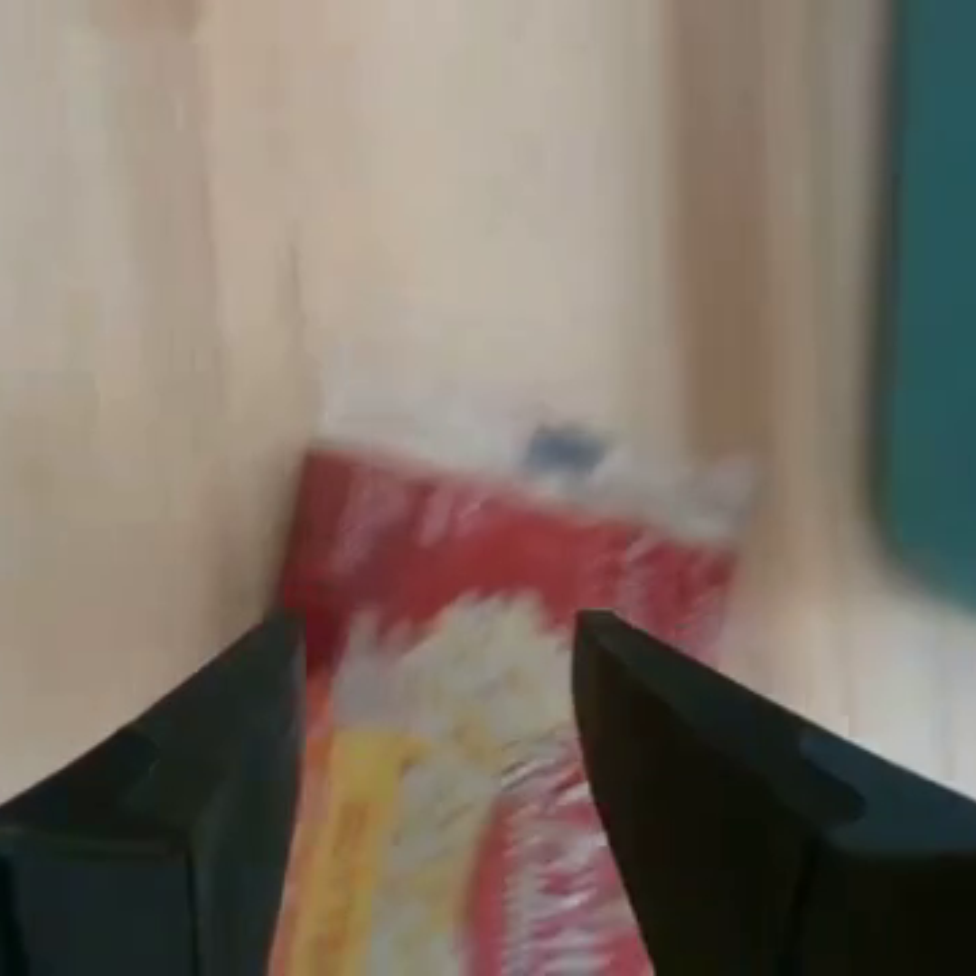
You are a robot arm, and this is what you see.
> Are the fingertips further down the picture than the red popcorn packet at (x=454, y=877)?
No
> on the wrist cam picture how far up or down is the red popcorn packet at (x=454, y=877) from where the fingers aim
Down by 0.076m
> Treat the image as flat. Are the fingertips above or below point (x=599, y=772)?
Above
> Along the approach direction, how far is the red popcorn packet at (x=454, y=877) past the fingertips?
0.039m
